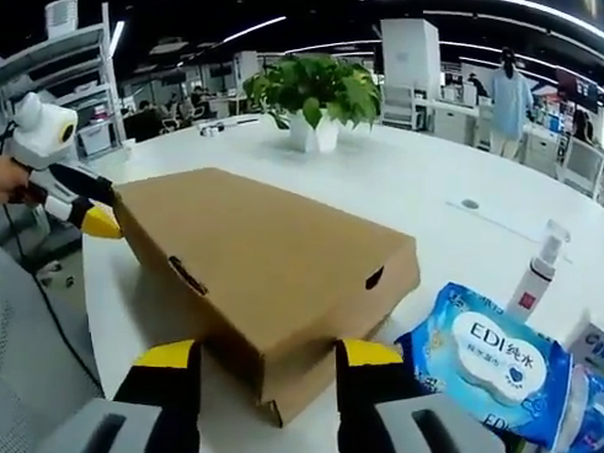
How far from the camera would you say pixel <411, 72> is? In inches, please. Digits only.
164.4

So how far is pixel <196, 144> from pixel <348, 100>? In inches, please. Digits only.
26.1

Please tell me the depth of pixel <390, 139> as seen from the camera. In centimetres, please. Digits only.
85.3

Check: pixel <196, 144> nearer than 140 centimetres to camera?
yep

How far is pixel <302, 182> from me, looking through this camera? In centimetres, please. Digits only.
53.1

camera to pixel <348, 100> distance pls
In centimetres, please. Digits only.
58.9

